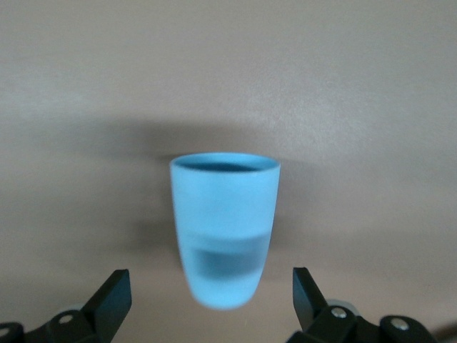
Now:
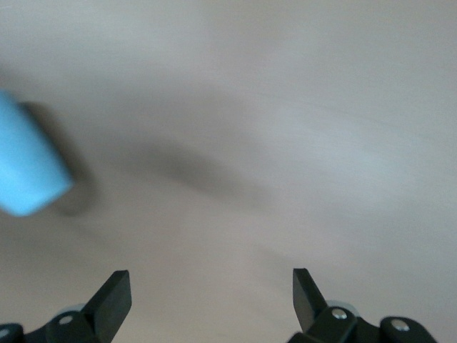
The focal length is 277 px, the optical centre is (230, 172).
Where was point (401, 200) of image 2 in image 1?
[126, 127]
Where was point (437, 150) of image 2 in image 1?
[131, 54]
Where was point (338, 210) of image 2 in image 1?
[68, 167]
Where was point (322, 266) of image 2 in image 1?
[87, 236]
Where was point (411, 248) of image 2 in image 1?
[168, 176]
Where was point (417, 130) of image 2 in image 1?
[98, 42]
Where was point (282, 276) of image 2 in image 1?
[54, 264]
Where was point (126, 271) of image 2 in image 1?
on the gripper
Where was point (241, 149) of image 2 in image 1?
out of view
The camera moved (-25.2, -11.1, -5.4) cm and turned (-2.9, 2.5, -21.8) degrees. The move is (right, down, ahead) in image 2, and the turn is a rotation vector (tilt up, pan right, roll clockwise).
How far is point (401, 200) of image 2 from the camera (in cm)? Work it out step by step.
Match in image 1: (126, 127)
Lens distortion: small
Without the rotation = (126, 127) rotated by (2.9, -2.5, 21.8) degrees = (139, 73)
Disparity in x = 139 − 401 = -262 px
Pixels from centre = 139 − 230 = -91 px
Depth = (focal length × move right − pixels from centre × move ahead) / disparity = (277 × (-25.2) − (-91) × (-5.4)) / (-262) = (-6980.4 − 491.4) / (-262) = -7471.8 / (-262) = 28.5 cm
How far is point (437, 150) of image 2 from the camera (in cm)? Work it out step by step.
Match in image 1: (131, 54)
Lens distortion: small
Without the rotation = (131, 54) rotated by (2.9, -2.5, 21.8) degrees = (171, 4)
Disparity in x = 171 − 437 = -266 px
Pixels from centre = 171 − 230 = -59 px
Depth = (focal length × move right − pixels from centre × move ahead) / disparity = (277 × (-25.2) − (-59) × (-5.4)) / (-266) = (-6980.4 − 318.6) / (-266) = -7299 / (-266) = 27.4 cm
